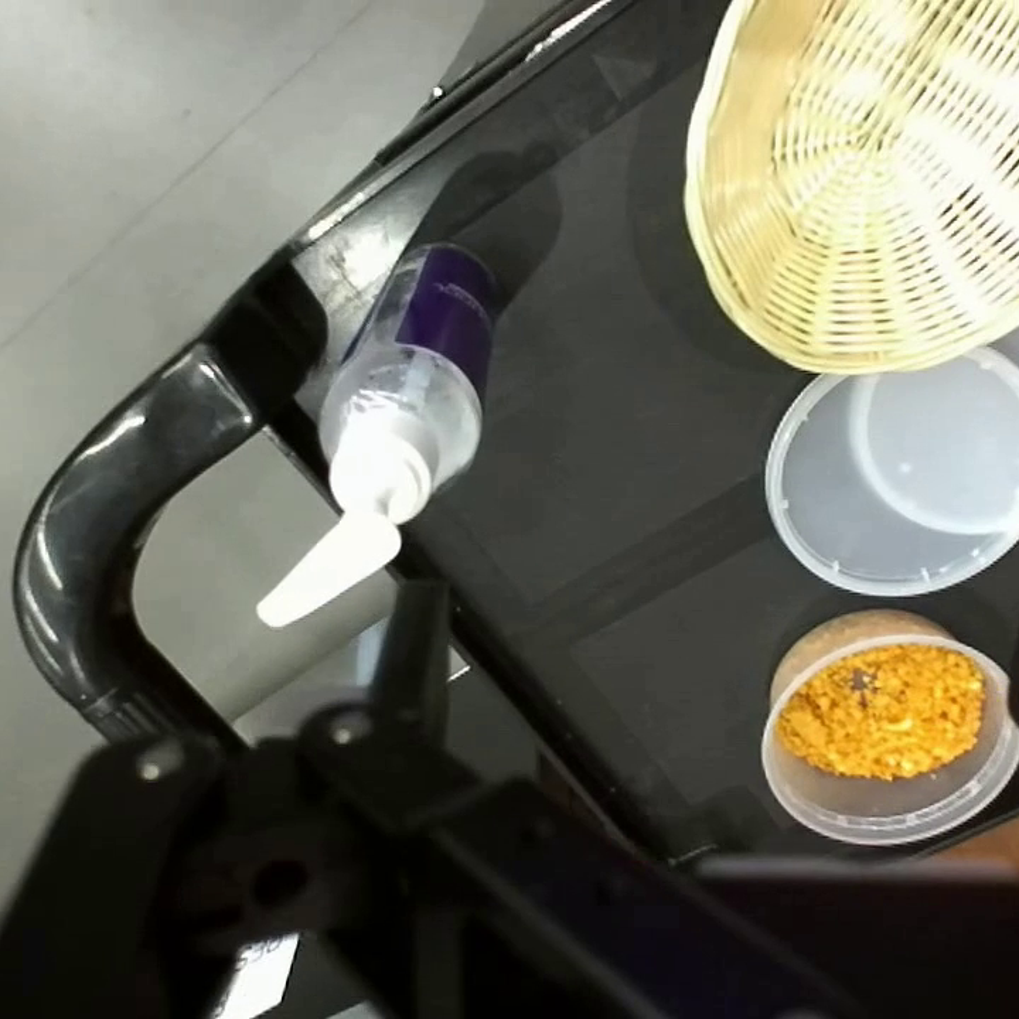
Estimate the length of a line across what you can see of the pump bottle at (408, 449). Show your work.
True size ≈ 4.5 cm
Edges: (316, 422), (468, 467)
Size in the image = √((468 − 316)² + (467 − 422)²) = 159 px
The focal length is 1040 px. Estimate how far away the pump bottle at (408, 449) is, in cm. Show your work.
Distance from the camera = focal length × true size ÷ size in the image = 1040 × 4.5 ÷ 159 = 29.4 cm
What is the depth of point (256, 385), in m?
0.384
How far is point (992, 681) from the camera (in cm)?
48.2
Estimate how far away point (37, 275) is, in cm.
124.5
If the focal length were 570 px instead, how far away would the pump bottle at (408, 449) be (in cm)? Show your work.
Distance from the camera = focal length × true size ÷ size in the image = 570 × 4.5 ÷ 159 = 16.1 cm
